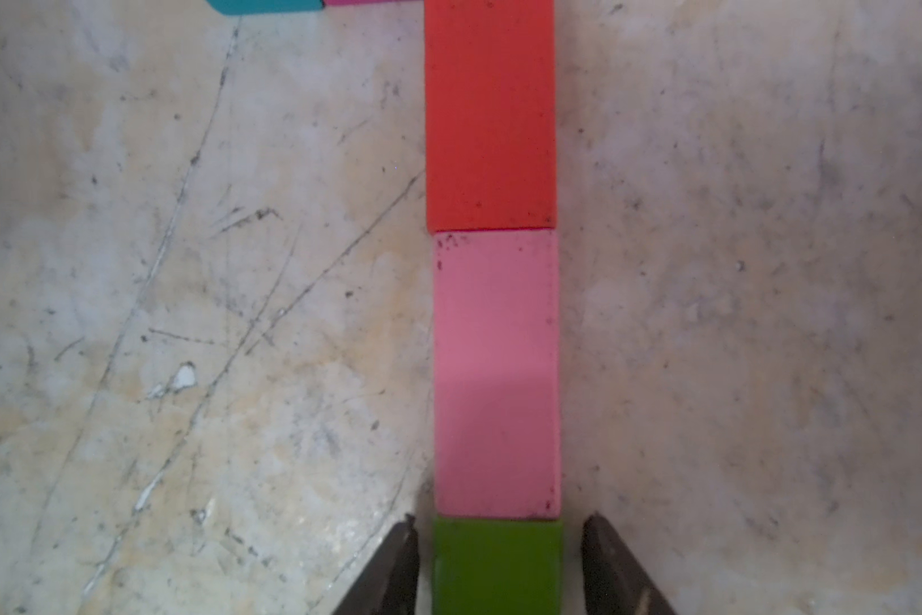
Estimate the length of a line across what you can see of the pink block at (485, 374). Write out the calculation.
True size: about 2.8 cm
Opposite edges: (434, 374), (557, 374)
Size in the image = 557 - 434 = 123 px
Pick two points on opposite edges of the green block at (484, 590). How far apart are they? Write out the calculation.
True size: about 2.9 cm
Opposite edges: (433, 589), (560, 593)
Size in the image = sqrt((560 - 433)^2 + (593 - 589)^2) = 127 px
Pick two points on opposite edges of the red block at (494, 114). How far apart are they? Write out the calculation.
True size: about 2.9 cm
Opposite edges: (426, 116), (554, 114)
Size in the image = sqrt((554 - 426)^2 + (116 - 114)^2) = 128 px
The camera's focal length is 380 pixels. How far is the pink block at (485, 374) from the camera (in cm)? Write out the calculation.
Distance = focal length * true size / size in the image = 380 * 2.8 / 123 = 8.7 cm
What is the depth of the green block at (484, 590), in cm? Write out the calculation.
Distance = focal length * true size / size in the image = 380 * 2.9 / 127 = 8.7 cm
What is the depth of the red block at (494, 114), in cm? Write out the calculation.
Distance = focal length * true size / size in the image = 380 * 2.9 / 128 = 8.6 cm
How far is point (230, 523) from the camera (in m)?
0.104
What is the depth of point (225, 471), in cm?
10.4
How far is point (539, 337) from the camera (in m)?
0.086
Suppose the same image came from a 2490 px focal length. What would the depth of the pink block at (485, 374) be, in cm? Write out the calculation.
Distance = focal length * true size / size in the image = 2490 * 2.8 / 123 = 56.7 cm
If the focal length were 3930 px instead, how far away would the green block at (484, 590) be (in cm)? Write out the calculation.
Distance = focal length * true size / size in the image = 3930 * 2.9 / 127 = 89.7 cm
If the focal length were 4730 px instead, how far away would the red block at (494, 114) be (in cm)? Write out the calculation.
Distance = focal length * true size / size in the image = 4730 * 2.9 / 128 = 107.2 cm
